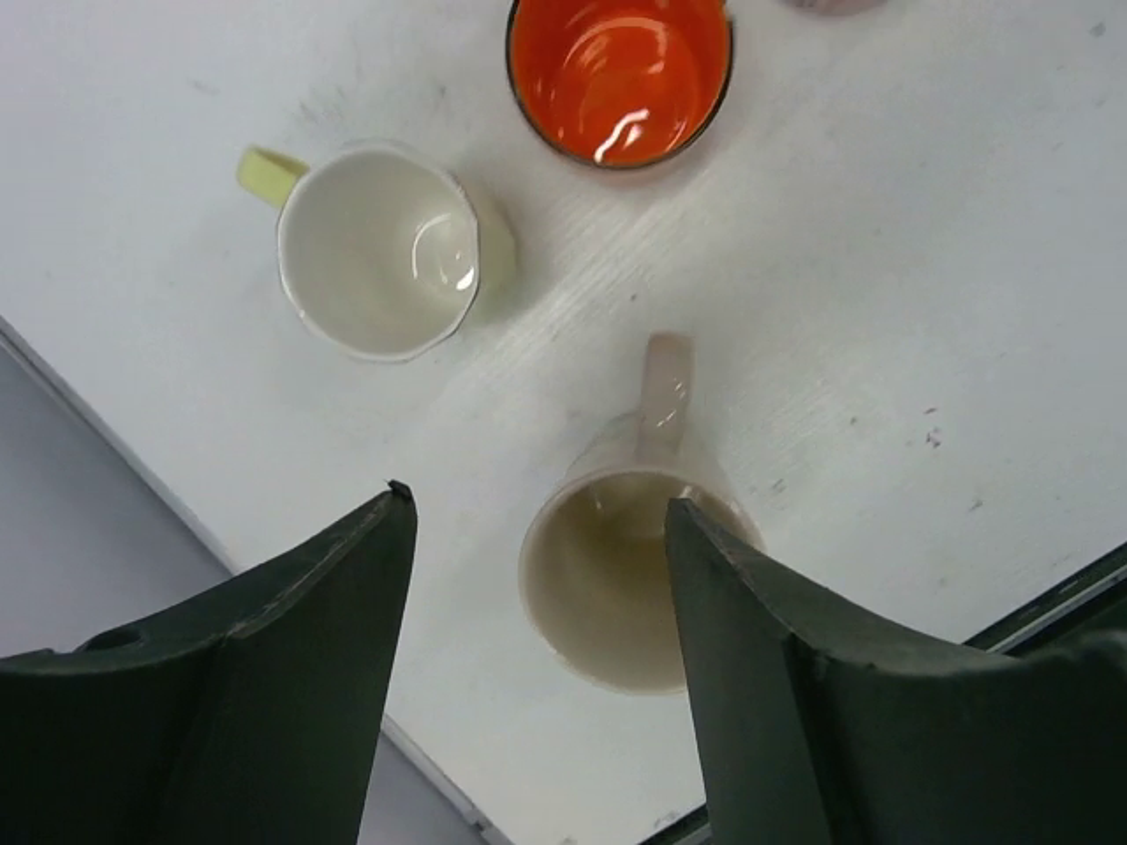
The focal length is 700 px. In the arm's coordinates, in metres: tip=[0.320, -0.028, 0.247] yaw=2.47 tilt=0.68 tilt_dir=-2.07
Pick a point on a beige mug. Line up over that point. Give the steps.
Beige mug: at (634, 581)
Where the gripper would land: (615, 370)
Error right in the image ~ 0.016 m
Error up in the image ~ -0.094 m
Image right, in the arm's axes = (cos(yaw), sin(yaw)) = (cos(2.47), sin(2.47)) = (-0.783, 0.622)
Image up, in the arm's axes = (-sin(yaw), cos(yaw)) = (-0.622, -0.783)
Move = error right * image right + error up * image up = 0.016 * (-0.783, 0.622) + (-0.094) * (-0.622, -0.783) = (0.046, 0.084) m
New position = tip + move = (0.320, -0.028) + (0.046, 0.084) = (0.366, 0.056) m
Distance to move = sqrt(0.046**2 + 0.084**2) = 0.096 m
Lined up to begin with (within 0.02 m)? 0.096 >= 0.02, so no
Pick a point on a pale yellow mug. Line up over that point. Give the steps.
Pale yellow mug: at (377, 254)
Where the gripper would land: (615, 370)
Error right in the image ~ -0.112 m
Error up in the image ~ 0.059 m
Image right, in the arm's axes = (cos(yaw), sin(yaw)) = (cos(2.47), sin(2.47)) = (-0.783, 0.622)
Image up, in the arm's axes = (-sin(yaw), cos(yaw)) = (-0.622, -0.783)
Move = error right * image right + error up * image up = -0.112 * (-0.783, 0.622) + 0.059 * (-0.622, -0.783) = (0.051, -0.116) m
New position = tip + move = (0.320, -0.028) + (0.051, -0.116) = (0.371, -0.144) m
Distance to move = sqrt(0.051**2 + (-0.116)**2) = 0.127 m
Lined up to begin with (within 0.02 m)? 0.127 >= 0.02, so no
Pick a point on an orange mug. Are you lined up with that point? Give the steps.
Orange mug: at (620, 71)
Where the gripper would land: (615, 370)
Error right in the image ~ -0.001 m
Error up in the image ~ 0.149 m
Image right, in the arm's axes = (cos(yaw), sin(yaw)) = (cos(2.47), sin(2.47)) = (-0.783, 0.622)
Image up, in the arm's axes = (-sin(yaw), cos(yaw)) = (-0.622, -0.783)
Move = error right * image right + error up * image up = -0.001 * (-0.783, 0.622) + 0.149 * (-0.622, -0.783) = (-0.092, -0.117) m
New position = tip + move = (0.320, -0.028) + (-0.092, -0.117) = (0.228, -0.145) m
Distance to move = sqrt((-0.092)**2 + (-0.117)**2) = 0.149 m
Lined up (within 0.02 m)? 0.149 >= 0.02, so no
